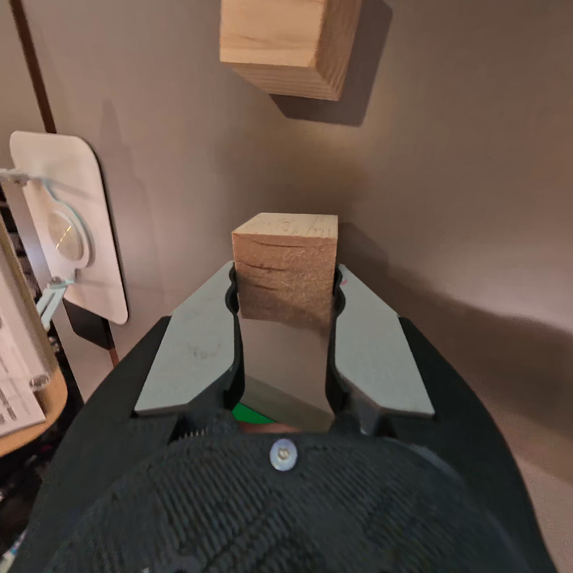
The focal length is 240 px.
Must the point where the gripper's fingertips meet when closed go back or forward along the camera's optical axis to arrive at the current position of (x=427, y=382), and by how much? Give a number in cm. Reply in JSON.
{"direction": "back", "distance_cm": 8.4}

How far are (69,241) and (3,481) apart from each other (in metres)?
2.524

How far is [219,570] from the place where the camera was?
0.037 meters

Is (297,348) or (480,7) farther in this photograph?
(297,348)

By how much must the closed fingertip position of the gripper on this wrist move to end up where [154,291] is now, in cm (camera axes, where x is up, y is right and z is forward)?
(-2.1, -15.8, 13.5)

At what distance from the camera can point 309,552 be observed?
38mm

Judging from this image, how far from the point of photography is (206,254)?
23.3 centimetres

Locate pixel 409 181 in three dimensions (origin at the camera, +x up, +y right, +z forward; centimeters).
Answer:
(6.3, 7.4, 14.5)

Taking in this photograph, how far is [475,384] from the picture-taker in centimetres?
17.0

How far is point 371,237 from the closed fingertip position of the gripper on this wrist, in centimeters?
6.3

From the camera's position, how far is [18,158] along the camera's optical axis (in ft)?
0.988

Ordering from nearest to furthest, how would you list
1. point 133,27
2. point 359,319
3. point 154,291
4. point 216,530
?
1. point 216,530
2. point 359,319
3. point 133,27
4. point 154,291

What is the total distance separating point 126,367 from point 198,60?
0.212 meters

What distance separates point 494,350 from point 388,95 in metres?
0.171

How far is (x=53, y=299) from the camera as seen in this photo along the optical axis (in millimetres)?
301

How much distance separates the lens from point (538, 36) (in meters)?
0.107

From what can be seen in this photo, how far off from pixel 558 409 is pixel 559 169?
0.147 meters

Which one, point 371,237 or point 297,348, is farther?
point 297,348

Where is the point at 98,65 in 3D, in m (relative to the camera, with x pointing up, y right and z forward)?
(0.192, -0.164, 0.209)

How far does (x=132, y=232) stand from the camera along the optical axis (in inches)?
10.50

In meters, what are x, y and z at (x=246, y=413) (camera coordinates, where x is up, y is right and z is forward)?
(-0.148, -0.047, 0.281)

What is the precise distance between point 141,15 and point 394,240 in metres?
0.248

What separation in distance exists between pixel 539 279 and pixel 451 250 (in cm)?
4.6

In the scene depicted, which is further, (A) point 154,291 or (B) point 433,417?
(A) point 154,291

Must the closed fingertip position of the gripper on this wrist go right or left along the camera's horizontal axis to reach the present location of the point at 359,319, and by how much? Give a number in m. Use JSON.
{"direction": "right", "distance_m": 0.028}

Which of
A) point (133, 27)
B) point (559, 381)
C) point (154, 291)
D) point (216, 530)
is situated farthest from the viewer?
point (154, 291)

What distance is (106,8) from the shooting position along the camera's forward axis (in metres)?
0.187
